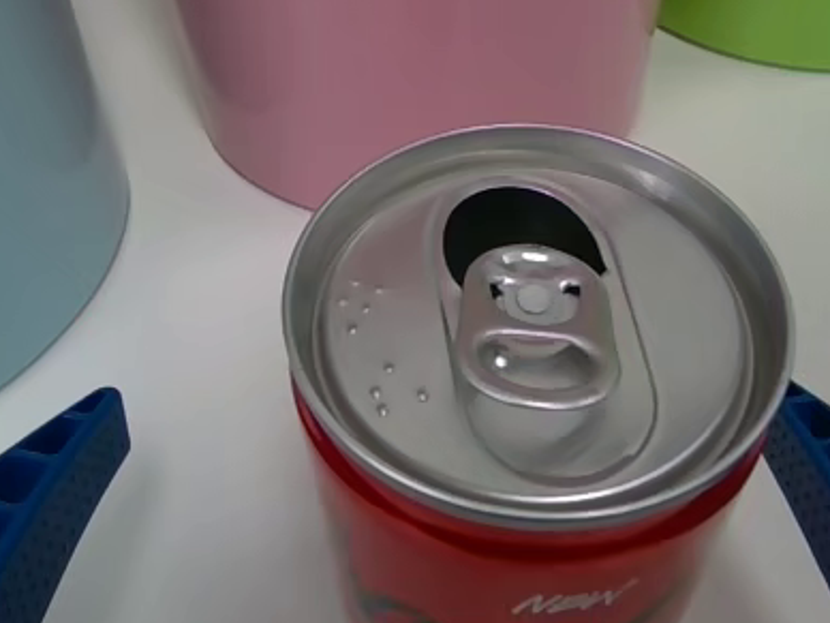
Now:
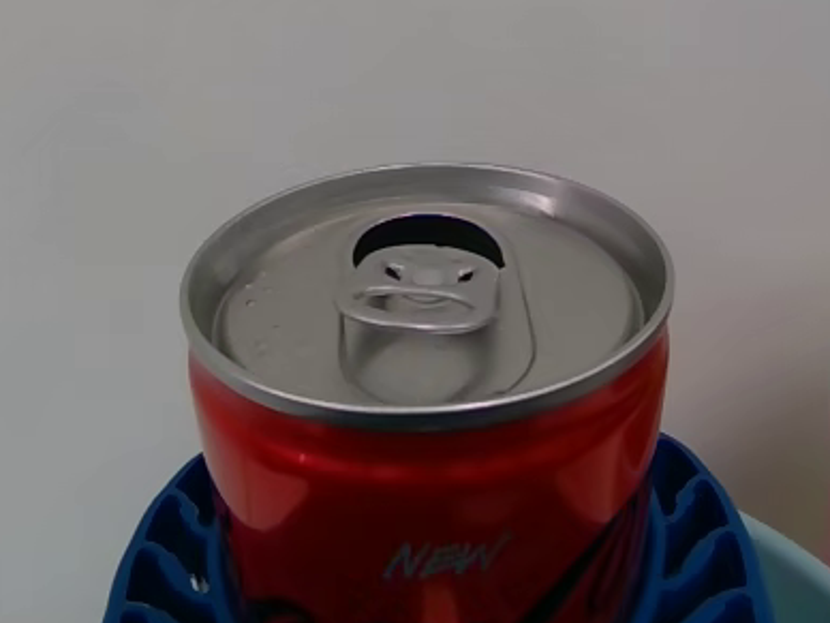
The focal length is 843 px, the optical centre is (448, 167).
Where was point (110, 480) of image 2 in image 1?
out of view
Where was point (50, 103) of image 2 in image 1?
out of view
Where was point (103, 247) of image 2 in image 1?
out of view
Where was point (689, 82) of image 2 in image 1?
out of view
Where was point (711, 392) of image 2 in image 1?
out of view
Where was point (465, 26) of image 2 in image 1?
out of view
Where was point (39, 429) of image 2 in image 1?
out of view
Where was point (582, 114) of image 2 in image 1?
out of view
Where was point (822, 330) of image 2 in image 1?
out of view
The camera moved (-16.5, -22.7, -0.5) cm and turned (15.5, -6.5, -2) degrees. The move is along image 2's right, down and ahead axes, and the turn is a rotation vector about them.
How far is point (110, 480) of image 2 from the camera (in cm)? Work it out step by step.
Match in image 1: out of view, so can't triangulate
Depth by eye ≈ 26.4 cm
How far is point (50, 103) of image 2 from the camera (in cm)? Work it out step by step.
Match in image 1: out of view, so can't triangulate
Depth by eye ≈ 24.2 cm
